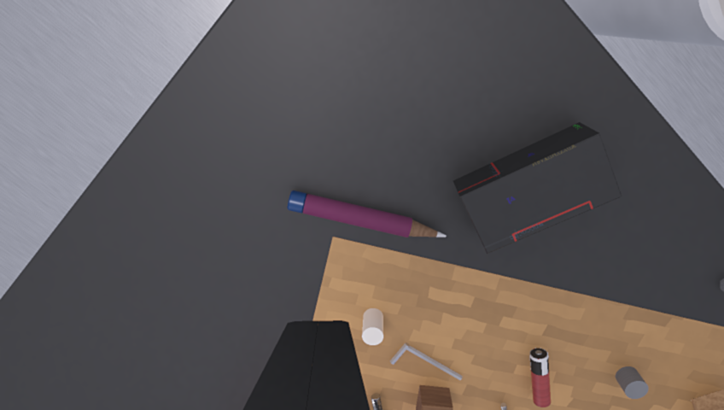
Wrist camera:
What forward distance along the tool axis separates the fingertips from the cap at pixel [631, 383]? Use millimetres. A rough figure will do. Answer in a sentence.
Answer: Along the gripper's pointing direction, the cap at pixel [631, 383] lies ahead of the fingertips by 190 millimetres.
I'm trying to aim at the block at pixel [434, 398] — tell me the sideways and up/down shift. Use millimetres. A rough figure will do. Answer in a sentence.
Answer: Pointing the fingers straight at the block at pixel [434, 398] calls for a shift of 72 millimetres to the right and 244 millimetres down.
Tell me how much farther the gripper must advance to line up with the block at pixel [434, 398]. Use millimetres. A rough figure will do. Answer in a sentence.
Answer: The fingertips would draw even with the block at pixel [434, 398] after a forward move of 197 millimetres.
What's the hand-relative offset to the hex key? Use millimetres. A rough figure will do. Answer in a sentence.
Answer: Seen from the gripper's frame, the fingertips reach the hex key by moving 64 millimetres to the right, 214 millimetres down and 212 millimetres forward.
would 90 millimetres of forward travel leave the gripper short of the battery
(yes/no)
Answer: yes
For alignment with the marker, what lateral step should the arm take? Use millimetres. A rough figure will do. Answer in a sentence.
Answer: Relative to the jaws, the side-to-side position of the marker is 10 millimetres to the right.
